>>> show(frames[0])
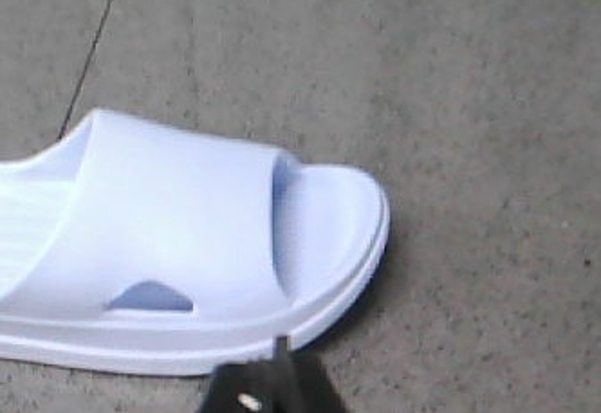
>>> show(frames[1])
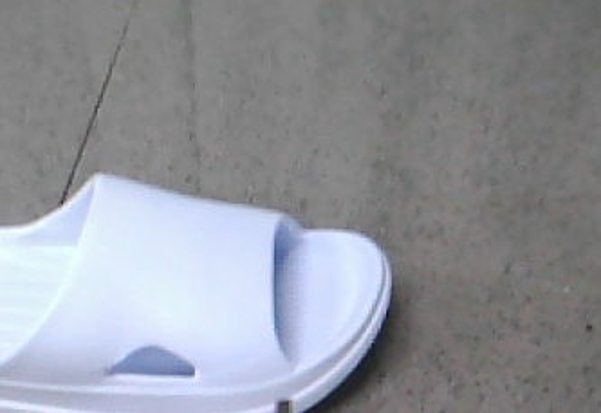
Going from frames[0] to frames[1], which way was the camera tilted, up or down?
Up
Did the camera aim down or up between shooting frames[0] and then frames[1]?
Up
